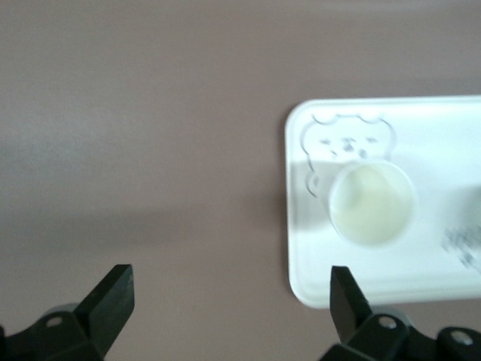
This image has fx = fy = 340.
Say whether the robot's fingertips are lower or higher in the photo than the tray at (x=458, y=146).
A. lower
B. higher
A. lower
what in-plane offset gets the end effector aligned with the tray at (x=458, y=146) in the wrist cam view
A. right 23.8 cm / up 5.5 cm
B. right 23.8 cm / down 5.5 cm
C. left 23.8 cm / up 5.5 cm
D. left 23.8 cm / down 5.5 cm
A. right 23.8 cm / up 5.5 cm
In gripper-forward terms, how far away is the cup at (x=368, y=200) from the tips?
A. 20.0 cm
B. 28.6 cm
A. 20.0 cm
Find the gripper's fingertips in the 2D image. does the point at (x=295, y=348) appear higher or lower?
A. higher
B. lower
B. lower
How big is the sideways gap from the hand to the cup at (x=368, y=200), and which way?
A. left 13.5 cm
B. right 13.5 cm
B. right 13.5 cm
